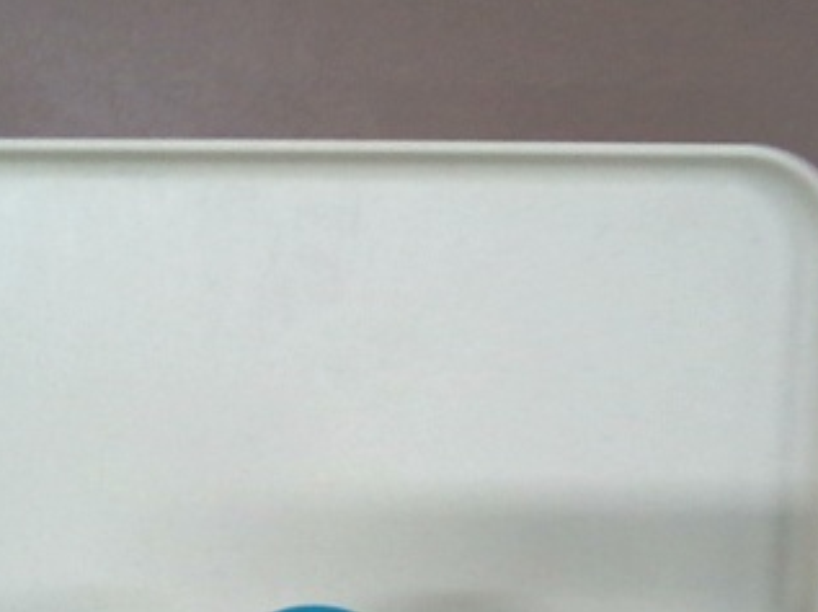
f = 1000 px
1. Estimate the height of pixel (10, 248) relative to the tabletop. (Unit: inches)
about 0.0 inches
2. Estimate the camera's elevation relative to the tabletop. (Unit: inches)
about 12.4 inches
